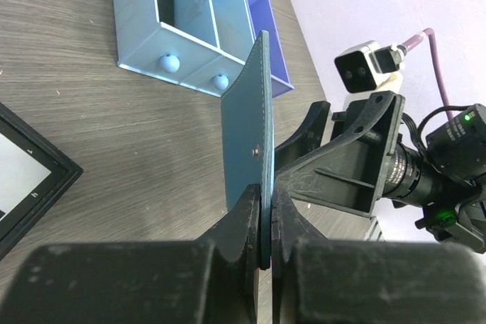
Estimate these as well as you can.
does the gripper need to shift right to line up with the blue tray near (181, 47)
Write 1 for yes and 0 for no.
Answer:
0
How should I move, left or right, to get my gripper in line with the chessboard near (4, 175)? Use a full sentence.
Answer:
In the photo, the chessboard near (4, 175) is found to the left of the gripper.
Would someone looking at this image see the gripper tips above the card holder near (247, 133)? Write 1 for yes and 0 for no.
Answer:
0.
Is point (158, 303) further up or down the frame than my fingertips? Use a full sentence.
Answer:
Point (158, 303) is further down in the frame.
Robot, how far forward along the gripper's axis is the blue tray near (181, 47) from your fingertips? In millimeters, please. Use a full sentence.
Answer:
Only counting the approach direction, the blue tray near (181, 47) is forward of the fingertip plane by 185 mm.
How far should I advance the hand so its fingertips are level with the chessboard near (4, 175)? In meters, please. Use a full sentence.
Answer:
The remaining forward travel before the fingers are even with the chessboard near (4, 175) is 0.027 m.
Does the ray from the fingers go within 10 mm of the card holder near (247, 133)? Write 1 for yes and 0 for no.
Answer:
0
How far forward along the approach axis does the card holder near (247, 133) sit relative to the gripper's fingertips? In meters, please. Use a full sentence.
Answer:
Along the gripper's pointing direction, the card holder near (247, 133) lies ahead of the fingertips by 0.020 m.
